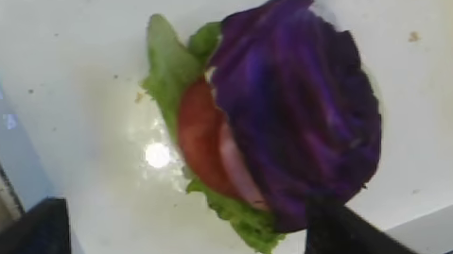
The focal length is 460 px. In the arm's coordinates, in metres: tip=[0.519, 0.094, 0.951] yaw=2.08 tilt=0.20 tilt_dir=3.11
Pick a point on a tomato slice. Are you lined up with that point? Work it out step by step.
Tomato slice: at (199, 138)
Spot straight below the gripper: (161, 133)
Gap right in the picture ~ 0.014 m
Gap up in the picture ~ 0.006 m
Picture right, in the arm's axes = (cos(yaw), sin(yaw)) = (cos(2.08), sin(2.08)) = (-0.487, 0.873)
Picture up, in the arm's axes = (-sin(yaw), cos(yaw)) = (-0.873, -0.487)
Move = gap right * picture right + gap up * picture up = 0.014 * (-0.487, 0.873) + 0.006 * (-0.873, -0.487) = (-0.012, 0.009) m
Goal = tip + move = (0.519, 0.094) + (-0.012, 0.009) = (0.507, 0.103) m
Distance to move = sqrt((-0.012)**2 + 0.009**2) = 0.015 m
Lined up (within 0.02 m)? 0.015 < 0.02, so yes
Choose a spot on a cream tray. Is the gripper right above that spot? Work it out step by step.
Cream tray: at (119, 230)
Spot straight below the gripper: (161, 133)
Gap right in the picture ~ -0.023 m
Gap up in the picture ~ -0.052 m
Picture right, in the arm's axes = (cos(yaw), sin(yaw)) = (cos(2.08), sin(2.08)) = (-0.487, 0.873)
Picture up, in the arm's axes = (-sin(yaw), cos(yaw)) = (-0.873, -0.487)
Move = gap right * picture right + gap up * picture up = -0.023 * (-0.487, 0.873) + (-0.052) * (-0.873, -0.487) = (0.057, 0.005) m
Goal = tip + move = (0.519, 0.094) + (0.057, 0.005) = (0.576, 0.099) m
Distance to move = sqrt(0.057**2 + 0.005**2) = 0.057 m
Lined up (within 0.02 m)? 0.057 >= 0.02, so no
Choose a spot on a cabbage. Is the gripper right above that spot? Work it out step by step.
Cabbage: at (298, 107)
Spot straight below the gripper: (161, 133)
Gap right in the picture ~ 0.050 m
Gap up in the picture ~ 0.021 m
Picture right, in the arm's axes = (cos(yaw), sin(yaw)) = (cos(2.08), sin(2.08)) = (-0.487, 0.873)
Picture up, in the arm's axes = (-sin(yaw), cos(yaw)) = (-0.873, -0.487)
Move = gap right * picture right + gap up * picture up = 0.050 * (-0.487, 0.873) + 0.021 * (-0.873, -0.487) = (-0.043, 0.033) m
Goal = tip + move = (0.519, 0.094) + (-0.043, 0.033) = (0.476, 0.127) m
Distance to move = sqrt((-0.043)**2 + 0.033**2) = 0.054 m
Lined up (within 0.02 m)? 0.054 >= 0.02, so no
